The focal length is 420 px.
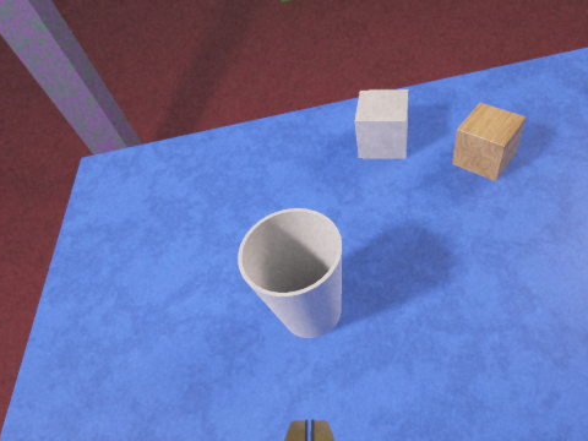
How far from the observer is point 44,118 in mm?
2454

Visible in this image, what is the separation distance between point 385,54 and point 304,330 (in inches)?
85.61

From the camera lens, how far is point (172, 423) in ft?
1.212

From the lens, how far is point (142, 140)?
216.3cm

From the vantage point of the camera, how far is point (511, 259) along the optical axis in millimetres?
395

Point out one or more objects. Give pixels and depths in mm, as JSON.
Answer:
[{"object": "cube", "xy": [488, 141], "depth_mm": 426}, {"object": "cup", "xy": [294, 266], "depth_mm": 398}]

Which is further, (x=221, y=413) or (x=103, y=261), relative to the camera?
(x=103, y=261)

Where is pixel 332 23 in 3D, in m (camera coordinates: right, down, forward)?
(0.237, -1.187, 2.546)

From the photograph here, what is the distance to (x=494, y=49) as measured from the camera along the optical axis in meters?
2.094

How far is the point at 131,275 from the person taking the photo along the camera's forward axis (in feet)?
1.569

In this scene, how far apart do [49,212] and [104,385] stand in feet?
5.899

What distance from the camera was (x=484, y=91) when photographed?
55.5 centimetres

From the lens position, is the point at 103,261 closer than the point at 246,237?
No

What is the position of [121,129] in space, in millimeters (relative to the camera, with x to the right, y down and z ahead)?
(-646, -346, 1672)

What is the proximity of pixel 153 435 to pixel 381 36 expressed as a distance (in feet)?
7.947

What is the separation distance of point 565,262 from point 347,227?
0.217 meters

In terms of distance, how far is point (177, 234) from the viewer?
0.502 meters

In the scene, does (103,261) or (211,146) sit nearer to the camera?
(103,261)
